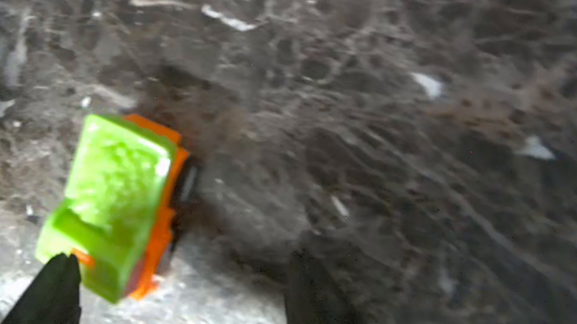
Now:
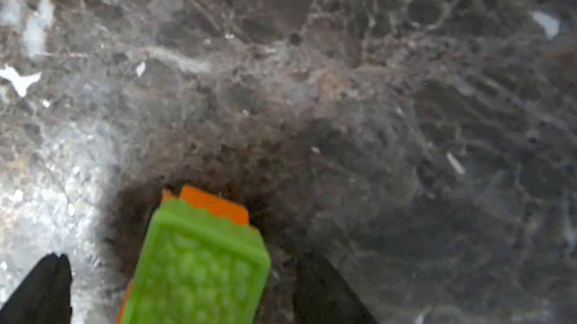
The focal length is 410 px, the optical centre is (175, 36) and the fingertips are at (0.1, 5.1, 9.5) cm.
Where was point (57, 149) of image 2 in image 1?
[22, 161]
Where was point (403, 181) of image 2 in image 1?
[292, 216]
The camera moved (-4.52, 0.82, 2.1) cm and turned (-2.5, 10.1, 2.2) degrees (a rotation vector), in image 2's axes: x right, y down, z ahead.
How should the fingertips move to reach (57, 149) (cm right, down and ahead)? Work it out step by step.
Match in image 1: (22, 161)
Lens distortion: small
Without the rotation = (22, 161) rotated by (2.5, -10.1, -2.2) degrees = (-59, 159)
Parallax in x = -59 − 57 = -116 px
Pixels from centre = -59 − 175 = -234 px
Depth = (focal length × move right − pixels from centre × move ahead) ÷ parallax = (410 × (-4.52) − (-234) × 2.1) ÷ (-116) = (-1853.2 − (-491.4)) ÷ (-116) = -1361.8 ÷ (-116) = 11.7 cm
Right of the camera ≈ -3.4 cm
Down from the camera ≈ 3.0 cm
From the fingertips = (right, down, depth) − fingertips = (-3.4, 3.0, 11.7) − (0.1, 5.1, 9.5) = (-3.5, -2.1, 2.2) cm
Between the fingers? no
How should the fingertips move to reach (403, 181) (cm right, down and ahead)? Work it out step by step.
Match in image 1: (292, 216)
Lens distortion: small
Without the rotation = (292, 216) rotated by (2.5, -10.1, -2.2) degrees = (222, 186)
Parallax in x = 222 − 403 = -181 px
Pixels from centre = 222 − 175 = 47 px
Depth = (focal length × move right − pixels from centre × move ahead) ÷ parallax = (410 × (-4.52) − 47 × 2.1) ÷ (-181) = (-1853.2 − 98.7) ÷ (-181) = -1951.9 ÷ (-181) = 10.8 cm
Right of the camera ≈ 6.0 cm
Down from the camera ≈ 3.6 cm
From the fingertips = (right, down, depth) − fingertips = (6.0, 3.6, 10.8) − (0.1, 5.1, 9.5) = (5.9, -1.5, 1.3) cm
Between the fingers? no
